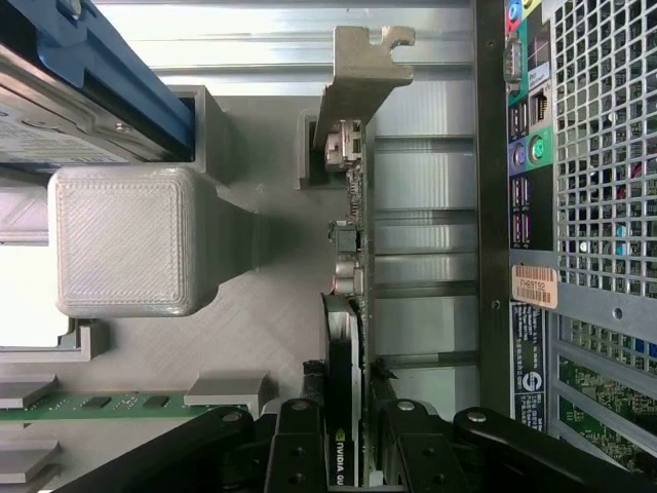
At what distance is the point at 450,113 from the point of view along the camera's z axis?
0.727 ft

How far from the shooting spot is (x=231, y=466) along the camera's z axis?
0.093m

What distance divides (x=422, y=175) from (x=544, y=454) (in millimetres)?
163

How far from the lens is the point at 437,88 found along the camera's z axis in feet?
0.725

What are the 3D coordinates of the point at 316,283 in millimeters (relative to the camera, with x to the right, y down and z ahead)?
(-6, 18, 219)

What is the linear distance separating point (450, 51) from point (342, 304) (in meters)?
0.161

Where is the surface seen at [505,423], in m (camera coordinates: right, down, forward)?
(0.043, 0.042, 0.097)

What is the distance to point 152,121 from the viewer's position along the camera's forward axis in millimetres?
137

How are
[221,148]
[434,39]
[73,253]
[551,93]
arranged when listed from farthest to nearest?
[434,39] > [221,148] > [551,93] > [73,253]

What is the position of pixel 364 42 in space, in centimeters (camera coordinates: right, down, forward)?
(0.9, -5.0, 9.5)

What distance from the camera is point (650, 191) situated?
0.120 m

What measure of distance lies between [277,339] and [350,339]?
0.092 meters

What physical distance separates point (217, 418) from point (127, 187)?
59 mm

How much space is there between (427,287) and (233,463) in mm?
157

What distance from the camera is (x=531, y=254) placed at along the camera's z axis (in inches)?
7.31

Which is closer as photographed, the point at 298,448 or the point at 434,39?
the point at 298,448

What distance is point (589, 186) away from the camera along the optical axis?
14.6 centimetres

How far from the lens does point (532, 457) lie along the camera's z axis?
0.085m

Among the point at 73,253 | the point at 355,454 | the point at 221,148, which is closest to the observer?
the point at 73,253

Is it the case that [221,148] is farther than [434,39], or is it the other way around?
[434,39]

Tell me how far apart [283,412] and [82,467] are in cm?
18.1

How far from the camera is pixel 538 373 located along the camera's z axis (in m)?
0.207

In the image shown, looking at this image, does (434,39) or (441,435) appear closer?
(441,435)
